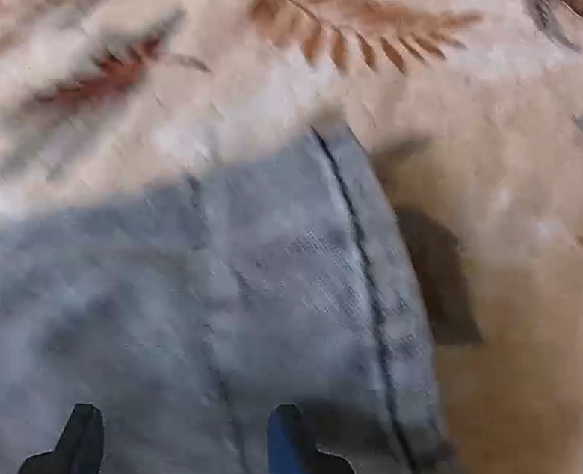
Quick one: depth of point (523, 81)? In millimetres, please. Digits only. 239
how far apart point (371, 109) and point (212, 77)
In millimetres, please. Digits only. 88
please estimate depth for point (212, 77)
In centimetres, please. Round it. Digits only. 24
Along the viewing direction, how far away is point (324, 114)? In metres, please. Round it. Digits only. 0.22
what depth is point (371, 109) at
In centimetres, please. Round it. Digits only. 22
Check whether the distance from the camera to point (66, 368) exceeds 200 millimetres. no
